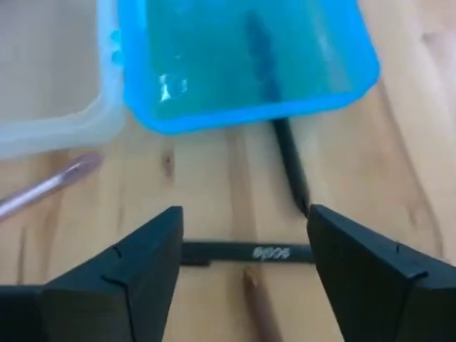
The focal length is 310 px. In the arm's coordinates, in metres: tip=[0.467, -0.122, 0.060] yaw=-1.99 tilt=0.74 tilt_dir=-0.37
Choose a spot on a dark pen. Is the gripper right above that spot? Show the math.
Dark pen: pixel (248, 252)
Where the gripper would land: (248, 247)
Gap right in the picture ≈ 0.000 m
Gap up in the picture ≈ -0.002 m
Picture right, in the arm's axes = (cos(yaw), sin(yaw)) = (cos(-1.99), sin(-1.99)) = (-0.407, -0.913)
Picture up, in the arm's axes = (-sin(yaw), cos(yaw)) = (0.913, -0.407)
Move = gap right · picture right + gap up · picture up = 0.000 · (-0.407, -0.913) + (-0.002) · (0.913, -0.407) = (-0.002, 0.001) m
Goal = tip + move = (0.467, -0.122) + (-0.002, 0.001) = (0.465, -0.121) m
Length of the move = √((-0.002)² + 0.001²) = 0.002 m
Lined up (within 0.02 m)? 0.002 < 0.02, so yes
